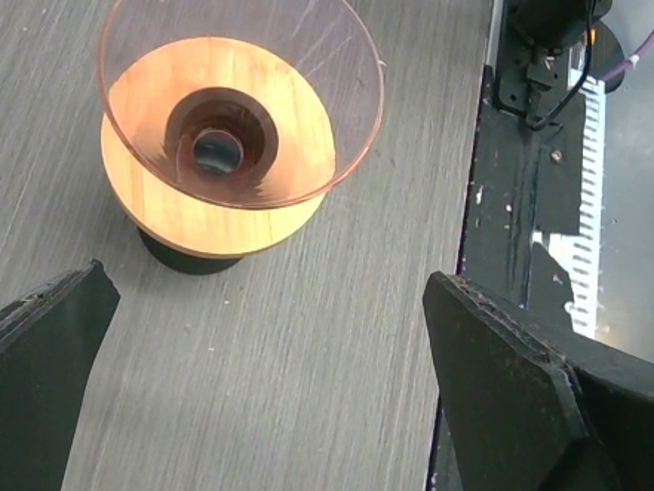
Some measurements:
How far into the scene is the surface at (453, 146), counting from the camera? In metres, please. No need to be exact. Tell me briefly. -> The z-distance from the camera to the surface at (453, 146) is 0.51 m.
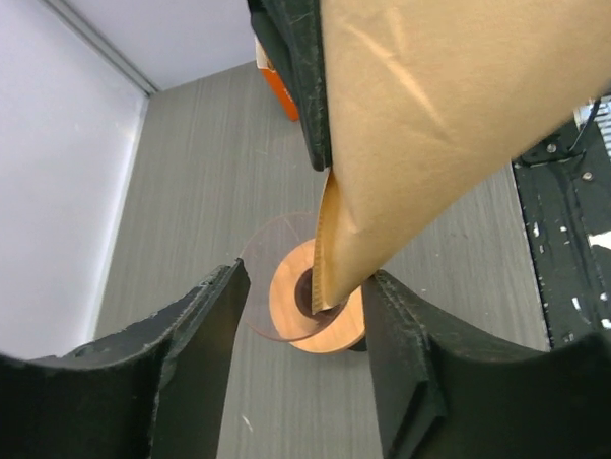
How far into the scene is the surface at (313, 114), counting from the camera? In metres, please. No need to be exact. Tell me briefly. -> The z-distance from the camera to the surface at (313, 114) is 0.12 m.
